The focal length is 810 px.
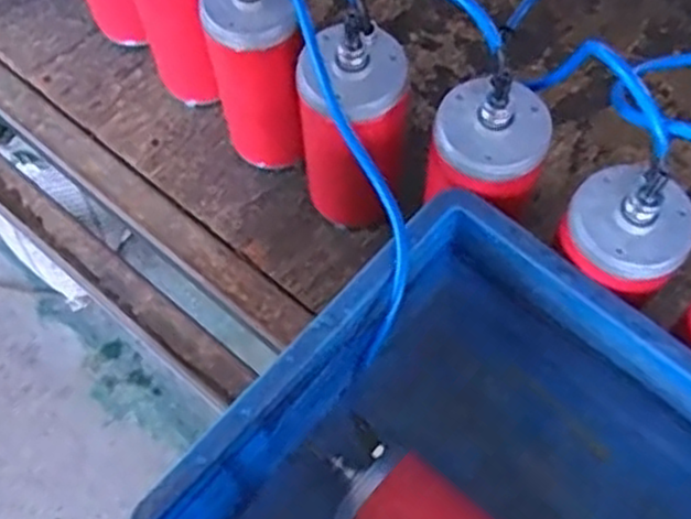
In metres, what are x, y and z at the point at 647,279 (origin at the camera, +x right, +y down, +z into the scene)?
(0.180, 0.012, 0.481)

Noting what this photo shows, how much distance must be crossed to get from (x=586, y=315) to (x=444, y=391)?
0.402 feet

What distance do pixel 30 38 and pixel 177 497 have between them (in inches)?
20.09

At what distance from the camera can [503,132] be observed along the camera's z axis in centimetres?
50.9

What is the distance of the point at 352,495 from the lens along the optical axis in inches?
19.94

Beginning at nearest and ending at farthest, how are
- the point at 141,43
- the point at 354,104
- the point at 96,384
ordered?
1. the point at 354,104
2. the point at 141,43
3. the point at 96,384

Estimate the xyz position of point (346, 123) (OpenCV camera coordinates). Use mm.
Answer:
(1, -88, 523)

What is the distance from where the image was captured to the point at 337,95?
52.6 centimetres

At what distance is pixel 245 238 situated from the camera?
2.226 feet

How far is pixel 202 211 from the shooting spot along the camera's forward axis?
0.69m

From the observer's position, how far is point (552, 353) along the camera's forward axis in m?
0.57

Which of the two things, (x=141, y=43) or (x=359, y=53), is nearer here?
(x=359, y=53)

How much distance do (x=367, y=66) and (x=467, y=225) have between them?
12.4 centimetres

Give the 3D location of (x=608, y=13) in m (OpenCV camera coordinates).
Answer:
(0.246, -0.230, 0.757)

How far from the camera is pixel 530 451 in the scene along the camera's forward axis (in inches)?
22.30

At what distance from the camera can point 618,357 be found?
498 millimetres

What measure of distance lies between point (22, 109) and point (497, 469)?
52.4 centimetres

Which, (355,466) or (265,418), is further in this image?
(355,466)

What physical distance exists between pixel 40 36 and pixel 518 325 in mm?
524

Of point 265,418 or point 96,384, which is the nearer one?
point 265,418

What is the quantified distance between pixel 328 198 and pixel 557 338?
21.1cm

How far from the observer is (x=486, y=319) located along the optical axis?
57.6cm

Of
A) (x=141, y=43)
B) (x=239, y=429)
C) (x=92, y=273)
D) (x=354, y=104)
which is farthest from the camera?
(x=141, y=43)
